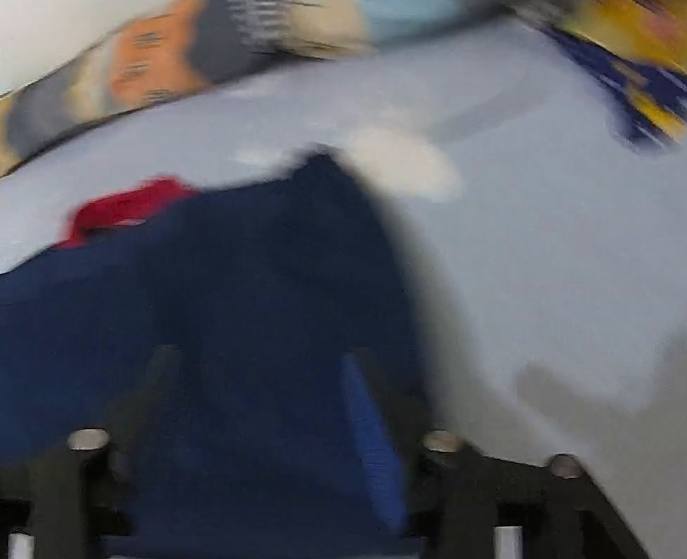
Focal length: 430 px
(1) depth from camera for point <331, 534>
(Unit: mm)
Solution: 172 millimetres.
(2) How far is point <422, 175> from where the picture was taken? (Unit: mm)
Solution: 333 millimetres.
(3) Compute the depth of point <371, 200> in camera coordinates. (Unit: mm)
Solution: 301 millimetres.
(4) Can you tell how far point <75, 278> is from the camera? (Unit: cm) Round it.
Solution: 34 centimetres.
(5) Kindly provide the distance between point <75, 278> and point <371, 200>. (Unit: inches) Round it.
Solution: 11 inches.
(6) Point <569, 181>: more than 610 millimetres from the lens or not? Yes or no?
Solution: No.
